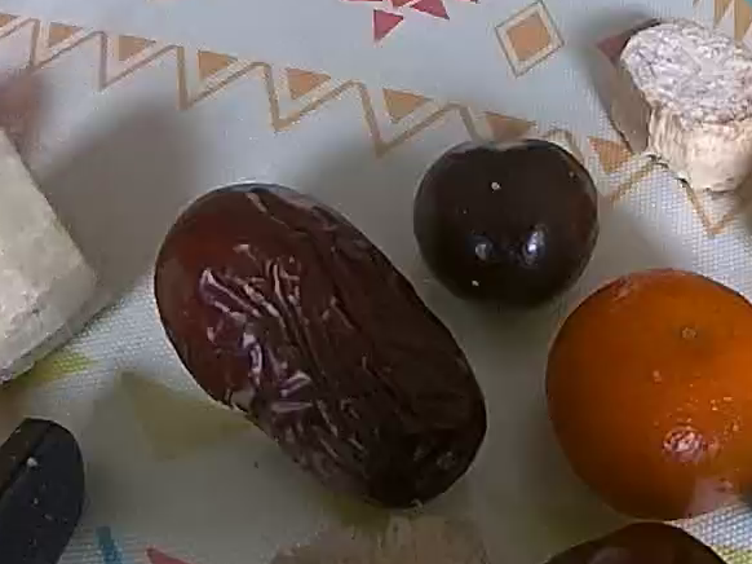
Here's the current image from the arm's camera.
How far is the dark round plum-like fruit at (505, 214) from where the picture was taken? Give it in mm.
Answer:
115
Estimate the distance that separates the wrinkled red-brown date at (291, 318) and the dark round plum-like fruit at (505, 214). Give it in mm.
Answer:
36
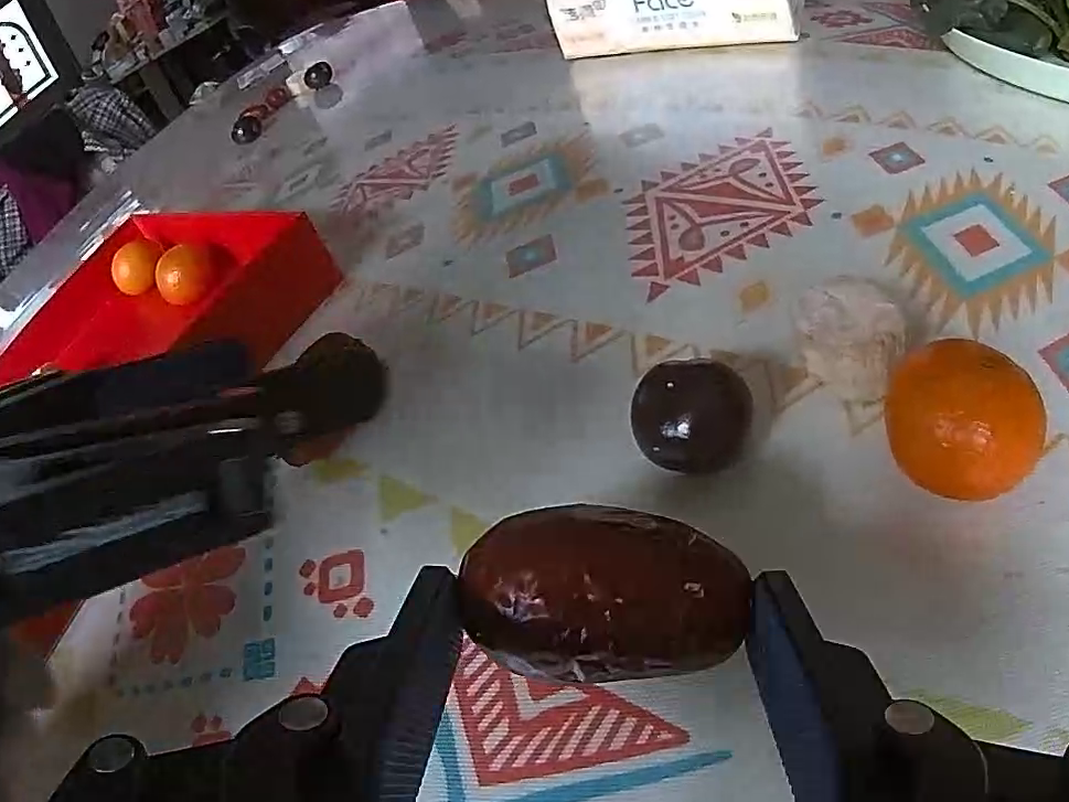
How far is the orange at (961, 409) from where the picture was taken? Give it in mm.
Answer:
120
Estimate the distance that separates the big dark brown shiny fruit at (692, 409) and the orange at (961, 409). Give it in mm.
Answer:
58
